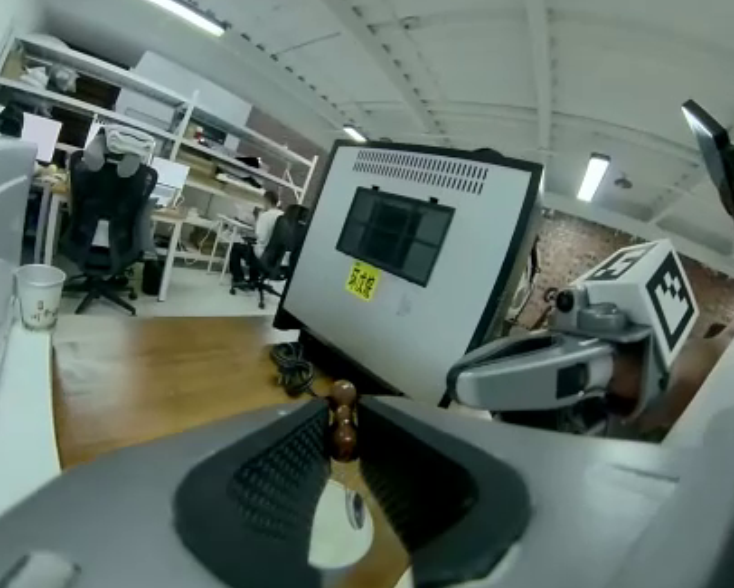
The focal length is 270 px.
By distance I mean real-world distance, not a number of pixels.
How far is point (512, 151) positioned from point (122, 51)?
17.595 ft

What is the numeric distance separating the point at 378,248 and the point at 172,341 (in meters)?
0.42

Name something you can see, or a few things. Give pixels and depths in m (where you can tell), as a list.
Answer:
- brown beaded wooden handle [344,418]: 0.108 m
- container [340,529]

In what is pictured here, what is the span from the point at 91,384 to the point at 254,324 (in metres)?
0.41

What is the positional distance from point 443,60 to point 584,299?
2.90 meters

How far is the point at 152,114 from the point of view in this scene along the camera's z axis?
2.46m

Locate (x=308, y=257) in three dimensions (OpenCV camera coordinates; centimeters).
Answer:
(-12.6, -7.8, 57.5)

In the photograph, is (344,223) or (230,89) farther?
(230,89)

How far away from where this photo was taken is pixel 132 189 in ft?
3.71

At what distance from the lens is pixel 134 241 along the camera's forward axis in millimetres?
1307

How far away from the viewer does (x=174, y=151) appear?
2.11 m

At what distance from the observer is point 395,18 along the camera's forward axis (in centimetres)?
166.3

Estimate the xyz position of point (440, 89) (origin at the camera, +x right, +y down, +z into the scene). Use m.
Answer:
(0.857, -2.199, 2.508)

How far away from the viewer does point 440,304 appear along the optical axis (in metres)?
0.43

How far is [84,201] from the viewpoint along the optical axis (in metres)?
0.98

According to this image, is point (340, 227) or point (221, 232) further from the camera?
point (221, 232)

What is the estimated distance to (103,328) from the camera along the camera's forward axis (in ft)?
1.16

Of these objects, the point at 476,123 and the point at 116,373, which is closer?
the point at 116,373
